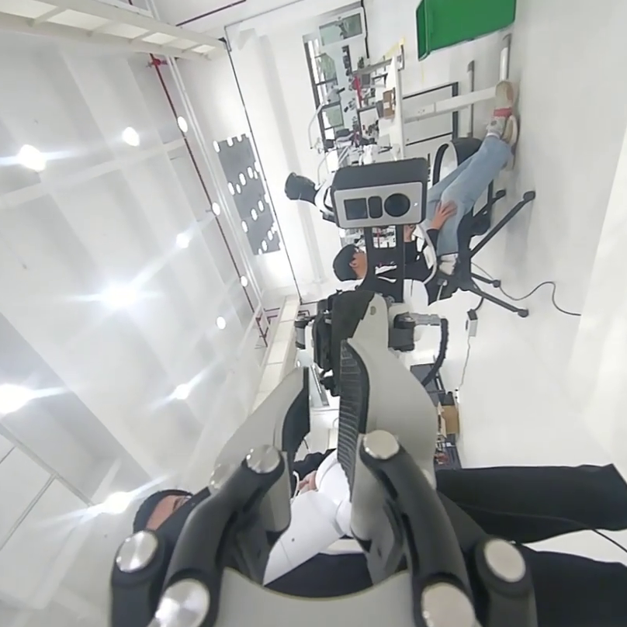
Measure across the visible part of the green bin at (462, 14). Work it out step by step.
Real size ≈ 48.7 cm
Edge pixels: (417, 28), (515, 5)
Size in the image = √((515 − 417)² + (28 − 5)²) = 101 px
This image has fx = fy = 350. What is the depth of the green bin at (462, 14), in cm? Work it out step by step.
Depth = focal length × real size ÷ size in the image = 350 × 48.7 ÷ 101 = 168.8 cm
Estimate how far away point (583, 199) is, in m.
1.469
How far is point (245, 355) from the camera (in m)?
6.600
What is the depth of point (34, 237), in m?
3.738
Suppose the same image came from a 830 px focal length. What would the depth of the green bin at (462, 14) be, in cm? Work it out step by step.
Depth = focal length × real size ÷ size in the image = 830 × 48.7 ÷ 101 = 400.2 cm
